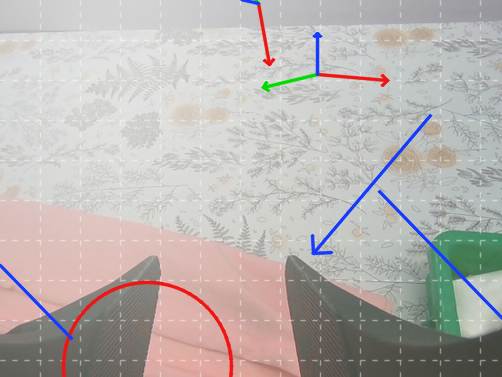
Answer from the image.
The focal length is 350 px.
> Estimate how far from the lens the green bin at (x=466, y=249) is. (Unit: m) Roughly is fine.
That's 0.26 m.
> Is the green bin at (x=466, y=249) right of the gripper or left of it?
Right for the green bin at (x=466, y=249).
